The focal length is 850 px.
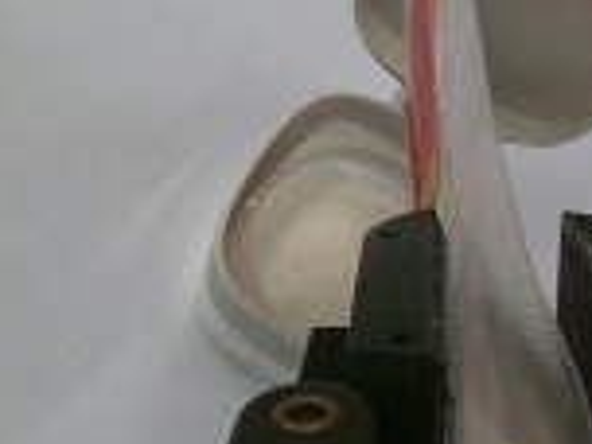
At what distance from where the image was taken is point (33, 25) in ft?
1.13

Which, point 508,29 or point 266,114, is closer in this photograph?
point 508,29

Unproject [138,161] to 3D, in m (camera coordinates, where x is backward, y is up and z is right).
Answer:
(-0.337, 0.023, -0.059)

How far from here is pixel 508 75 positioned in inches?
8.88

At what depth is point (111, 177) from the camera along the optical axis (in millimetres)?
334

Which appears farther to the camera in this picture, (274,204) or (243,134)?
(243,134)

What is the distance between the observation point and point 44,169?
33.2 centimetres

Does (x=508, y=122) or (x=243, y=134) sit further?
(x=243, y=134)

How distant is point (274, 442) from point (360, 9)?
181 millimetres

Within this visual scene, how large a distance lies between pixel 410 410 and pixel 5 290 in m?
0.27

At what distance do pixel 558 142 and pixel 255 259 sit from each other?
0.302ft

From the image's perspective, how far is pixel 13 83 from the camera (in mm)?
338

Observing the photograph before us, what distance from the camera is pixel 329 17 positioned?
14.30 inches

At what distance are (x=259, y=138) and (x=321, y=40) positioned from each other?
2.02 inches

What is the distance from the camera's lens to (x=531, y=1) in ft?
0.65

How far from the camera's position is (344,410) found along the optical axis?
2.91 inches

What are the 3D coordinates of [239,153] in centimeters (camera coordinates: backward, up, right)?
(-34.3, 2.7, -2.1)
